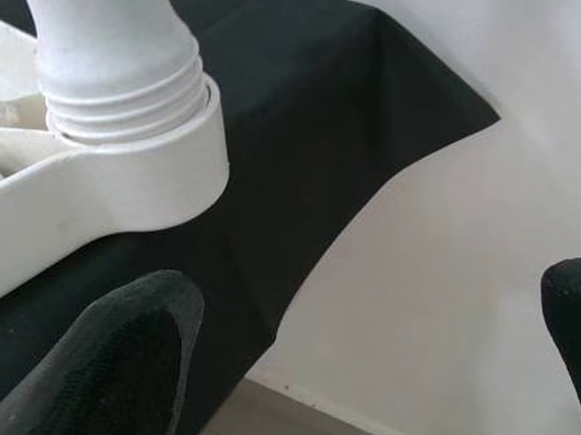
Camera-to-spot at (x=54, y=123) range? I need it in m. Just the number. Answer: 0.220
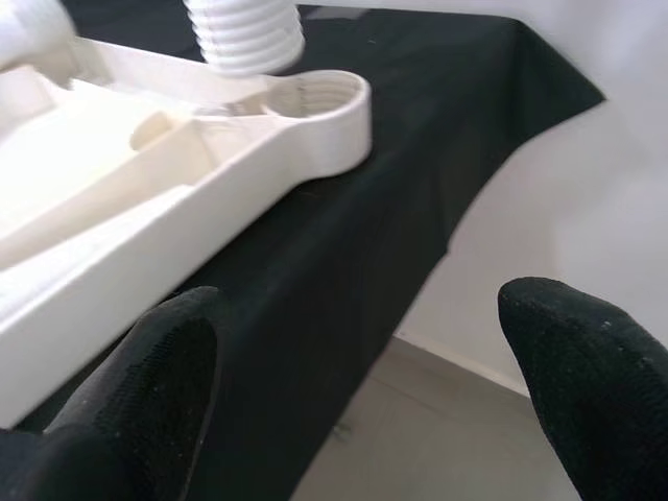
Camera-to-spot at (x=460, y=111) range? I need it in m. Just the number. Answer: 0.297
